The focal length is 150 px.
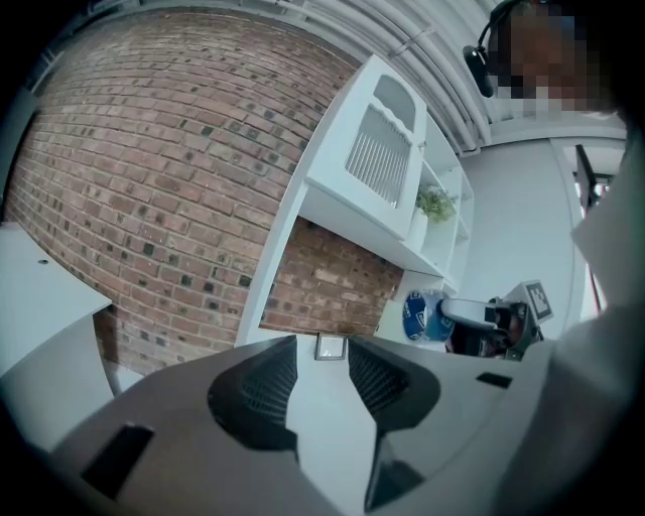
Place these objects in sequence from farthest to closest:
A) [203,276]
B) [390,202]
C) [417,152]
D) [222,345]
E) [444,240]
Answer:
[444,240] → [222,345] → [203,276] → [417,152] → [390,202]

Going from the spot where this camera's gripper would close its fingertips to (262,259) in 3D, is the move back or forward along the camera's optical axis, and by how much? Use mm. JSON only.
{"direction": "forward", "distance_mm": 295}

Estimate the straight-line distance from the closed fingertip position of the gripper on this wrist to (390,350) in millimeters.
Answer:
45

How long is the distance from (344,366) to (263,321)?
1.359ft

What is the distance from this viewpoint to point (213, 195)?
44.5cm

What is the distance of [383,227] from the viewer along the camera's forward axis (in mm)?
349

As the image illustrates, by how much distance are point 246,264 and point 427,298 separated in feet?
1.810

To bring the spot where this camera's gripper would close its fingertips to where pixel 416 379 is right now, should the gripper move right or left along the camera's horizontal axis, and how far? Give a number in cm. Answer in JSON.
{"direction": "right", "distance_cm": 3.1}

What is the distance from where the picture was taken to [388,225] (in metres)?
0.347

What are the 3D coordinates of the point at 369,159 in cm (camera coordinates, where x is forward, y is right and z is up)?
(31.3, 11.0, 23.3)

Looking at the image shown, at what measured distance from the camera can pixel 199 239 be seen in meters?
0.445

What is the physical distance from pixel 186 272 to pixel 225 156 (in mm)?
441

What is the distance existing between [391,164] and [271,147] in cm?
45.2

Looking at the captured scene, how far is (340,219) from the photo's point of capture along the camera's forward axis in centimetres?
41.2

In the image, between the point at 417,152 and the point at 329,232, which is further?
the point at 329,232

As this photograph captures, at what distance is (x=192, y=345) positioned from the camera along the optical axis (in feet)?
1.512

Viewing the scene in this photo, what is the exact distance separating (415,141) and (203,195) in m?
0.735

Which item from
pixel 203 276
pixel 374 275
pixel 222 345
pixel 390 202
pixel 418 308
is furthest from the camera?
pixel 374 275

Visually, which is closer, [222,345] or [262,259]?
[262,259]

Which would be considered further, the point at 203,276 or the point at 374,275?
the point at 374,275

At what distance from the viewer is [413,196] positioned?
1.254ft

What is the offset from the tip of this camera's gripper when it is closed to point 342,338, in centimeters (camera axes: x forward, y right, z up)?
(54.7, 8.3, -31.5)

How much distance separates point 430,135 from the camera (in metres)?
0.536

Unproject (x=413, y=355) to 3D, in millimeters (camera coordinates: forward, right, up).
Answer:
(68, 50, -53)

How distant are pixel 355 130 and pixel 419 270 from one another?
2.153ft

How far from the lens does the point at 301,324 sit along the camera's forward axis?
2.157ft

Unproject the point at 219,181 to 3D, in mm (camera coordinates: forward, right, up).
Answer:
(446, -366, 273)
